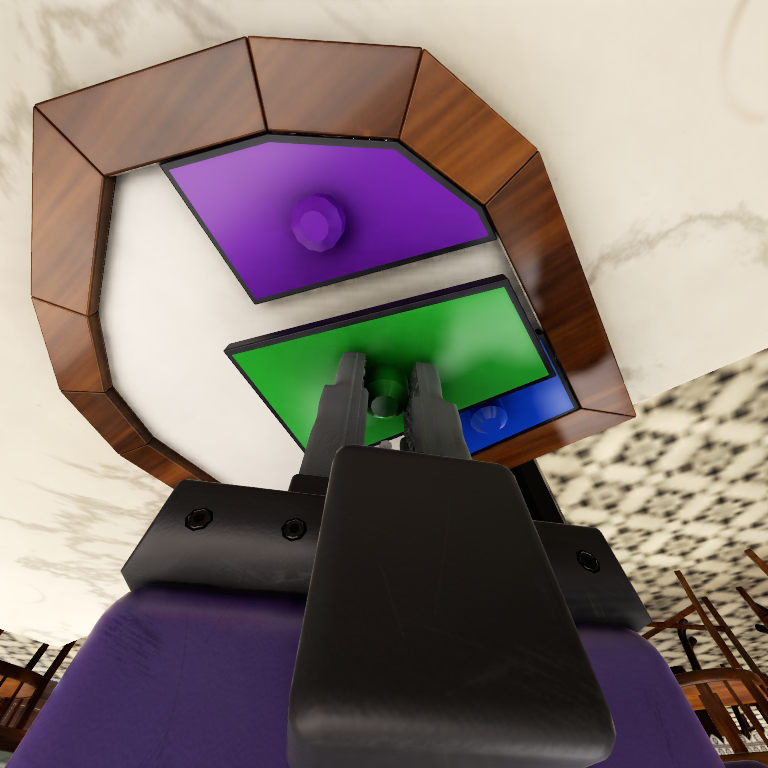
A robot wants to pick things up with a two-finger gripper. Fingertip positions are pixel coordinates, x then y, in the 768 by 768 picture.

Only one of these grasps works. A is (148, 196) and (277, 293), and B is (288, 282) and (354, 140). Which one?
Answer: B

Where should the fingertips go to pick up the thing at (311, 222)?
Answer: [[285, 174], [352, 261]]

